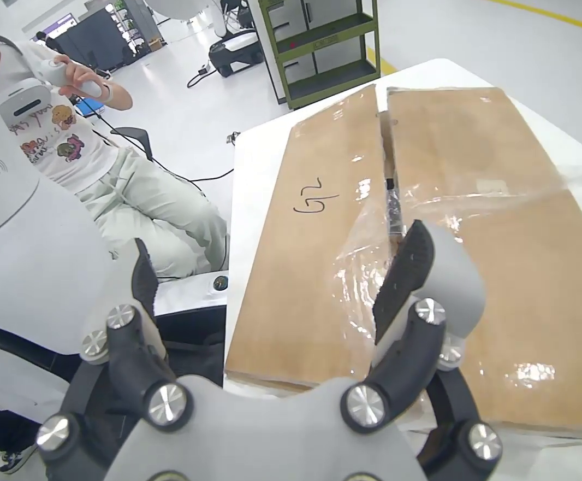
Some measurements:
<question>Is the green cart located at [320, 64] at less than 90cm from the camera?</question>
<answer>no</answer>
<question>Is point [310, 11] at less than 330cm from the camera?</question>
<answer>yes</answer>
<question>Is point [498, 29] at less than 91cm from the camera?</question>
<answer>no</answer>
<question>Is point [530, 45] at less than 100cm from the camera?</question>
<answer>no</answer>
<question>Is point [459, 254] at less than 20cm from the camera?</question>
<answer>yes</answer>
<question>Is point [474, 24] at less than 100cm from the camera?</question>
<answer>no</answer>
